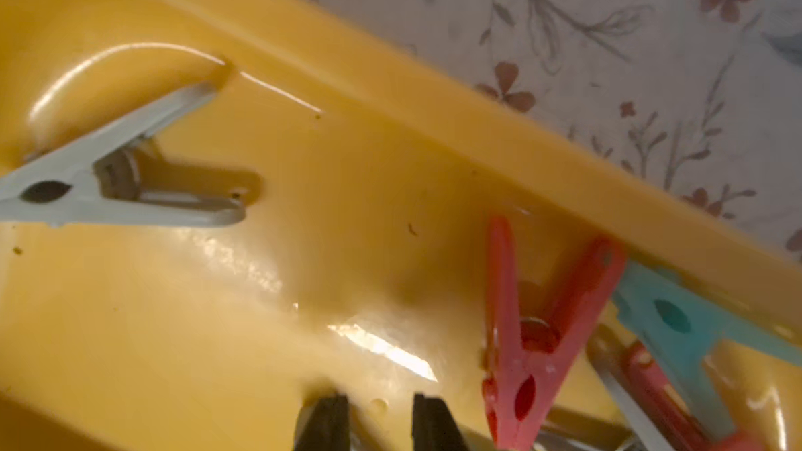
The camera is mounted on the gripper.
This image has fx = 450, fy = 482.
If someone wants to set a spoon beside the teal clothespin at (676, 321) on the same side as the gripper, which side, left or right, in the camera's view should they use?
left
On a slide of this picture viewed from its reverse side, which way from the teal clothespin at (676, 321) is the grey clothespin at (77, 184), left or right?
right
If the column index for the grey clothespin at (77, 184) were accidentally copied from the red clothespin at (533, 349), would it be too large or too small, with columns numbered left to right?
too large
